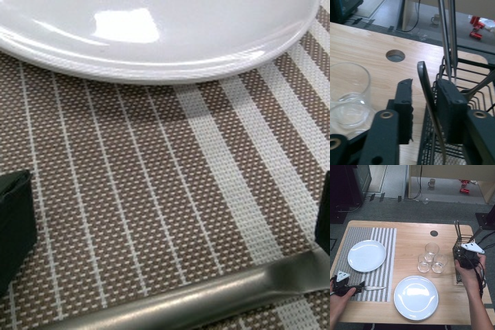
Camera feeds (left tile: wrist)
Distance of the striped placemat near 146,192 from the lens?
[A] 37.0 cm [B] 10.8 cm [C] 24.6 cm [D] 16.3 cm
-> B
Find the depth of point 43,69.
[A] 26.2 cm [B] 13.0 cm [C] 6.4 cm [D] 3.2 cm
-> B
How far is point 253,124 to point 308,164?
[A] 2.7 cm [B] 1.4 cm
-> A
